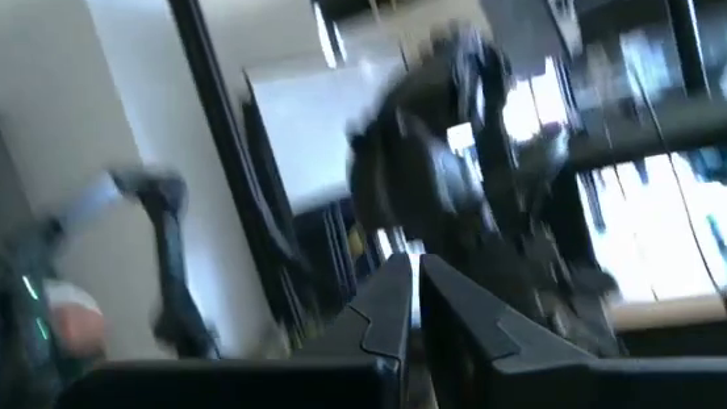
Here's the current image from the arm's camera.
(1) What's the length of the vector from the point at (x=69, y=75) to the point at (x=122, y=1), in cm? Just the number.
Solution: 28.0
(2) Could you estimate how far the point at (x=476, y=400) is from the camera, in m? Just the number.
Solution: 0.064
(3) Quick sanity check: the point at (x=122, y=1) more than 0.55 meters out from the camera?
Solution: Yes
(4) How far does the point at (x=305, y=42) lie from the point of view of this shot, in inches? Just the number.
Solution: 57.4
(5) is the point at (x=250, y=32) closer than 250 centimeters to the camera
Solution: Yes
